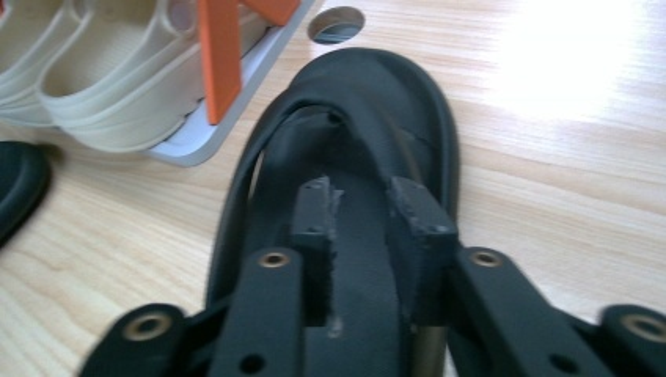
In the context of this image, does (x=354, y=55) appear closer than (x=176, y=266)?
No

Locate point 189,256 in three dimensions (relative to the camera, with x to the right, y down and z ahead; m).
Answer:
(-0.086, 0.042, 0.206)

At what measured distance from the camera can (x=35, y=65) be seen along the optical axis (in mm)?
242

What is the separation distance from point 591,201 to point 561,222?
0.064ft

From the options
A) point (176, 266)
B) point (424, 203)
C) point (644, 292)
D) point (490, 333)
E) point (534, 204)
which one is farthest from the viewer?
point (176, 266)

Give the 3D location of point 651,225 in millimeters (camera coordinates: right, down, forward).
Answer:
(151, 18, 161)

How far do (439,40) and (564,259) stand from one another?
0.175 m

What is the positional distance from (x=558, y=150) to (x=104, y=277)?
280 mm

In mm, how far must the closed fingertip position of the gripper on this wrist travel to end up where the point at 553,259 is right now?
113

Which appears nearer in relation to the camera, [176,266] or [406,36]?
[176,266]

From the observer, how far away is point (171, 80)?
228mm

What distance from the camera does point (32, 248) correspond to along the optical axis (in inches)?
9.26

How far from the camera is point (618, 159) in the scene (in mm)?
180

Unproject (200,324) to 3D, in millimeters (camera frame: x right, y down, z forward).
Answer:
(-25, 26, 64)

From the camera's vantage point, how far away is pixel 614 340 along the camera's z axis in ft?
0.181

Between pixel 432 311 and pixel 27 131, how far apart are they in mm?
385

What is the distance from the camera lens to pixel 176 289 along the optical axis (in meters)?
0.196

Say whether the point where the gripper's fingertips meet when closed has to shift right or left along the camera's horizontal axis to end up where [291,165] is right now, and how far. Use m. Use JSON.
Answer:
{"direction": "left", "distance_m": 0.034}

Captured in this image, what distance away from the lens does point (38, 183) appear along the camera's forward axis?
253 mm

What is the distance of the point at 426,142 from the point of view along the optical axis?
198 millimetres

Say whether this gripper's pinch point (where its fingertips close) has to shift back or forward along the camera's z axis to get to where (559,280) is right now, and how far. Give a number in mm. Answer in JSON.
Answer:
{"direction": "forward", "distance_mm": 45}

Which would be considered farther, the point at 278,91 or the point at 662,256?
the point at 278,91

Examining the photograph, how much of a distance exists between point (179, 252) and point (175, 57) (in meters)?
0.128

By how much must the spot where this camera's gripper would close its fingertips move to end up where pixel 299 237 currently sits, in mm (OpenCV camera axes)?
(-16, 4, -37)

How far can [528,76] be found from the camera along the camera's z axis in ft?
0.721

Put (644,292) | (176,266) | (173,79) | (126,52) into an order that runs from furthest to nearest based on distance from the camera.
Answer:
(126,52) → (173,79) → (176,266) → (644,292)

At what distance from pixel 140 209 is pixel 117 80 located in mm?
84
